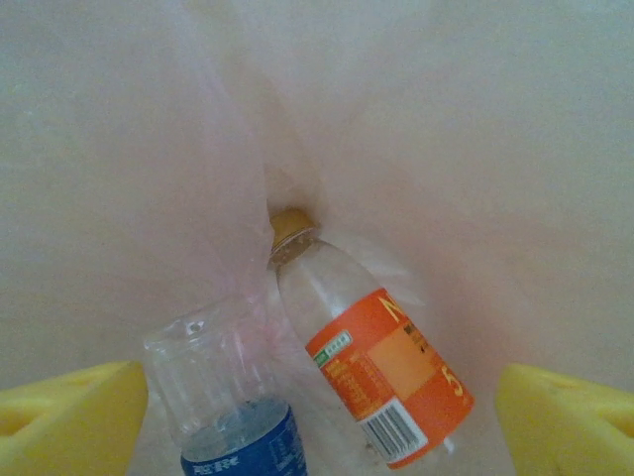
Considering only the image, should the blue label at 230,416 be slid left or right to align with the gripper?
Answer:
right
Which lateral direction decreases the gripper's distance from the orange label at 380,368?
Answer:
right
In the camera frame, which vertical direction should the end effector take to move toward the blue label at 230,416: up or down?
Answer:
down
